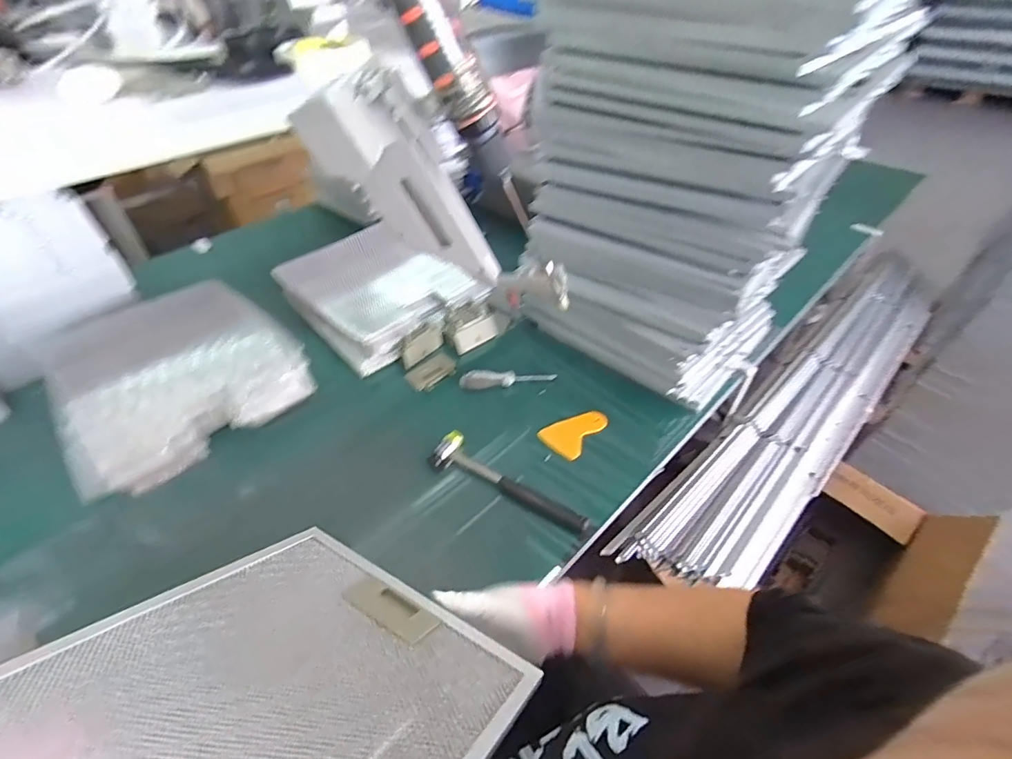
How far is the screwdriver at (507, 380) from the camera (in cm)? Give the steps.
Edges: (459, 380), (554, 380)
Real span across the view ≈ 16.3 cm
Apparent span = 554 - 459 = 95 px
Focal length ≈ 480 px
Depth = focal length × real span / apparent span = 480 × 16.3 / 95 = 82.4 cm
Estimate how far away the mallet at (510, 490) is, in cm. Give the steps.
Edges: (440, 440), (583, 537)
Real span across the view ≈ 24.4 cm
Apparent span = √((583 - 440)² + (537 - 440)²) = 173 px
Depth = focal length × real span / apparent span = 480 × 24.4 / 173 = 67.7 cm
